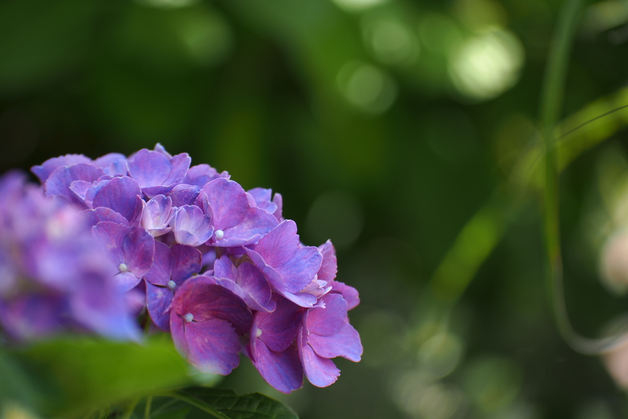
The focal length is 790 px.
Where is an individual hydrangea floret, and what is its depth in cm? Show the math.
Location: (209, 325)
Endpoints: (194, 278), (223, 374)
Size in pixels = sqrt((223 - 194)**2 + (374 - 278)**2) = 100 px
Real size ~ 3.9 cm
Depth = focal length * real size / size in pixels = 790 * 3.9 / 100 = 30.8 cm
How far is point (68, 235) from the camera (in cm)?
23.6
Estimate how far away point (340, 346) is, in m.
0.335
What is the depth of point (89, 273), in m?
0.233
